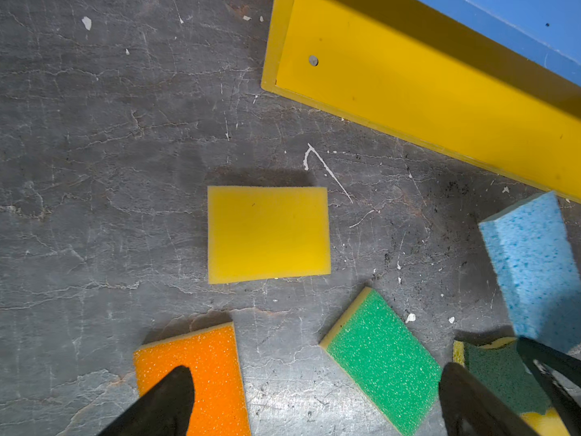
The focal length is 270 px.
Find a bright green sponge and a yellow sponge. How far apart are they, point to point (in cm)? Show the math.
Bright green sponge: pixel (371, 343), depth ~ 24.6 cm
Yellow sponge: pixel (268, 224), depth ~ 22.0 cm
Difference in the image plane ~ 13.3 cm
Depth difference = 24.6 - 22.0 = 2.6 cm
Straight-line distance = sqrt(difference in the image plane**2 + depth difference**2) = sqrt(13.3**2 + 2.6**2) = 13.6 cm
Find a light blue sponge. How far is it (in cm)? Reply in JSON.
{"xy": [525, 235], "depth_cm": 21.0}
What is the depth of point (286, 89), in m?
0.255
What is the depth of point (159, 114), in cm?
23.2
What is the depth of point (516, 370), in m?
0.285
